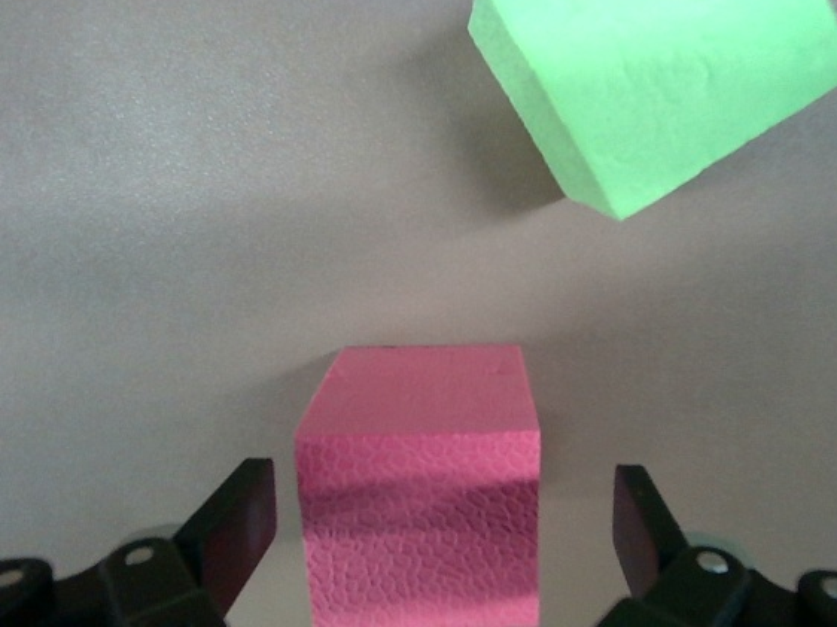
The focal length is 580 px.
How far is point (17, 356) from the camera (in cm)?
19.2
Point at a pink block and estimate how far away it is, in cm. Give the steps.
Pixel: (419, 437)
Opposite edges: (300, 486), (538, 486)
Size in the image = 538 − 300 = 238 px
Real size ≈ 5.8 cm
Distance = focal length × real size / size in the image = 580 × 5.8 / 238 = 14.1 cm
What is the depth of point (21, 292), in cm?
18.7
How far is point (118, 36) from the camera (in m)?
0.170
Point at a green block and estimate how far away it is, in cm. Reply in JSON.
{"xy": [647, 39], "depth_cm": 11.7}
